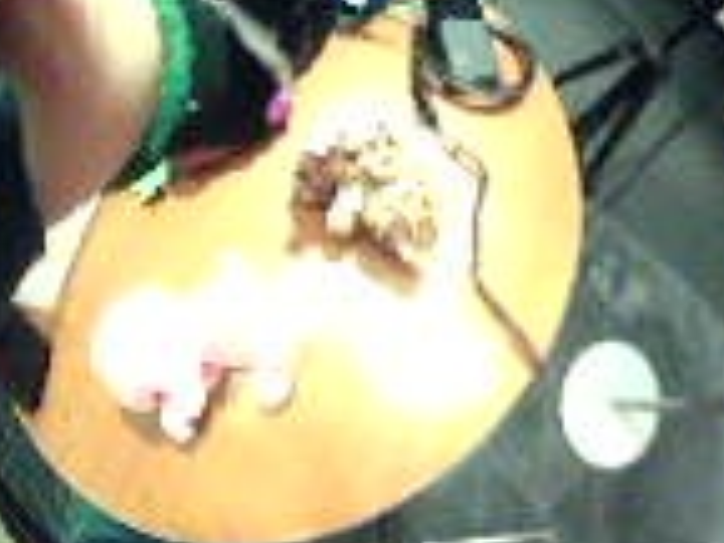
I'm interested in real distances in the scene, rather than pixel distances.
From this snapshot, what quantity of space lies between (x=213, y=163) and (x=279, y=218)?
95mm

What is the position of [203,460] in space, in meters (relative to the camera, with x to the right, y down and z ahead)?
(-0.155, 0.163, 0.325)

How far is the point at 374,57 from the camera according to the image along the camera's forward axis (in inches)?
17.44

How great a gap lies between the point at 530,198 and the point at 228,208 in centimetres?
33.0

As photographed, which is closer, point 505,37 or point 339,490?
point 339,490

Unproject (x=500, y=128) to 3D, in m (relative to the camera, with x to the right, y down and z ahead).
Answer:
(0.160, -0.183, 0.440)

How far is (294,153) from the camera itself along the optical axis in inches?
15.82

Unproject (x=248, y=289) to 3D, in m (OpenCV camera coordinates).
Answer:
(-0.107, 0.015, 0.367)

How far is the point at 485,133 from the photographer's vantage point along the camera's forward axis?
435 millimetres

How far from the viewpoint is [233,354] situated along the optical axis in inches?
13.10

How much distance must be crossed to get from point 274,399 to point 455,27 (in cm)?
45.6

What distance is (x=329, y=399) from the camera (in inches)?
13.77

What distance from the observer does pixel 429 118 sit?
425 millimetres

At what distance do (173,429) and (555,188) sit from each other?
18.81 inches

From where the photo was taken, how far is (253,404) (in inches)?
13.47

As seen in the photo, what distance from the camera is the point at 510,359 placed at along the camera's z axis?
0.373m

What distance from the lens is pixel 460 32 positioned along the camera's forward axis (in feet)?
1.376

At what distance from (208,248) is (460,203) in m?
0.260

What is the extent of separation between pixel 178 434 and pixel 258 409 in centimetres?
7.6
